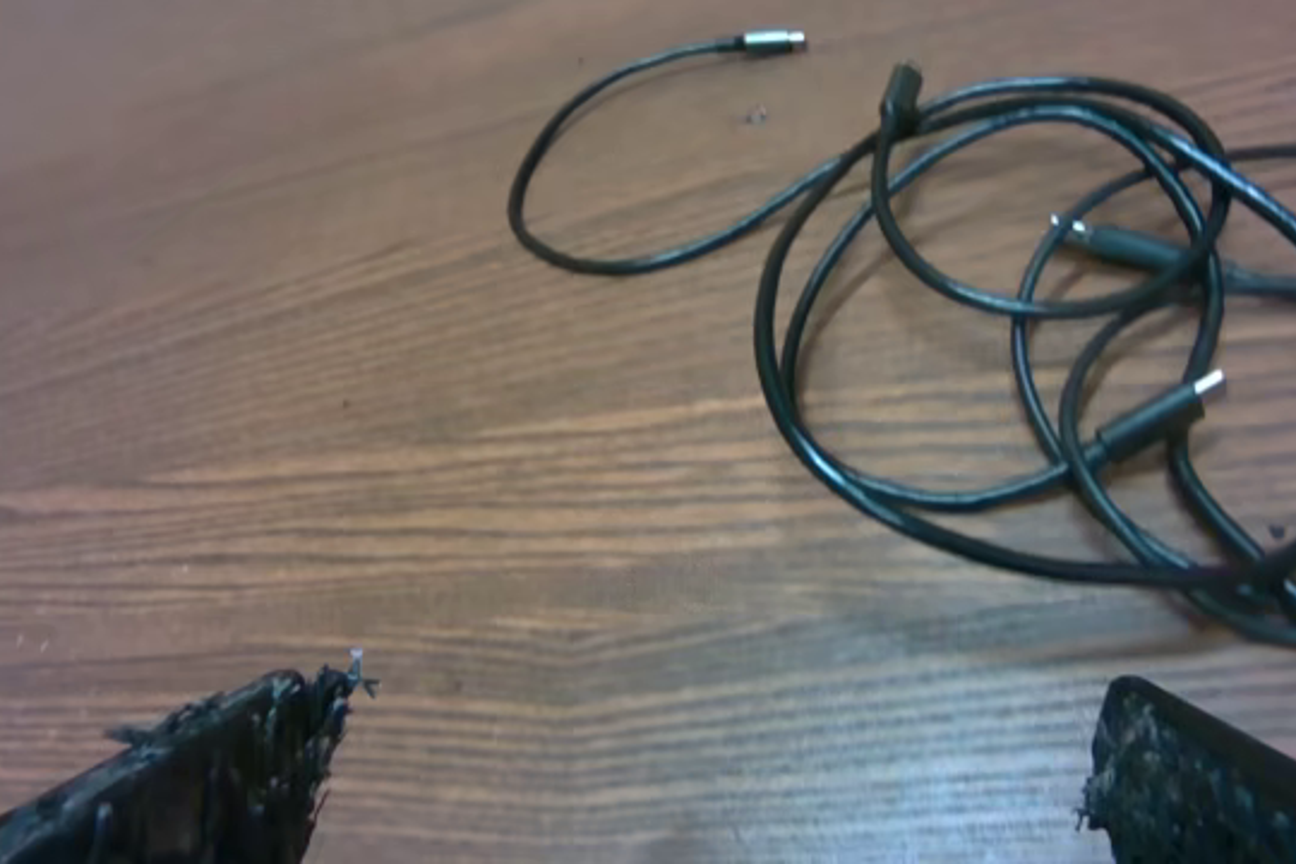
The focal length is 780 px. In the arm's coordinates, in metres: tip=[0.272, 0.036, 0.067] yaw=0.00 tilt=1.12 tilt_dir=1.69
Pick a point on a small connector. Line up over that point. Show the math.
Small connector: pixel (1167, 416)
Spot straight below the gripper: (818, 845)
Gap right in the image ≈ 0.088 m
Gap up in the image ≈ 0.081 m
Image right, in the arm's axes = (cos(yaw), sin(yaw)) = (cos(0.00), sin(0.00)) = (1.000, 0.000)
Image up, in the arm's axes = (-sin(yaw), cos(yaw)) = (0.000, 1.000)
Move = gap right * image right + gap up * image up = 0.088 * (1.000, 0.000) + 0.081 * (0.000, 1.000) = (0.088, 0.081) m
New position = tip + move = (0.272, 0.036) + (0.088, 0.081) = (0.360, 0.117) m
Distance to move = sqrt(0.088^2 + 0.081^2) = 0.120 m
Lined up already (within 0.02 m)? 0.120 >= 0.02, so no
